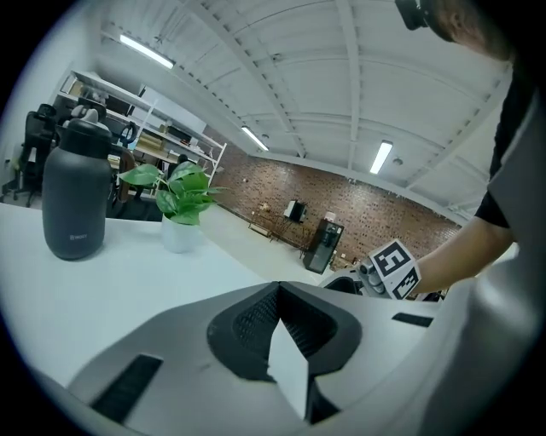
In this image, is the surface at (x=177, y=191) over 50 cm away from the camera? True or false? false
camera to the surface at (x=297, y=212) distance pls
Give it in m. Around 2.901 m.
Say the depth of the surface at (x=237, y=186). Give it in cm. That's 486.8 cm.
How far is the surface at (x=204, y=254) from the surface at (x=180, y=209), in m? It comes to 0.140 m.
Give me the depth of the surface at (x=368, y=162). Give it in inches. Roughly 108.8 in from the viewpoint.
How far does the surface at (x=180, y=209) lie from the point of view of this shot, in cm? 26.0 cm or so.
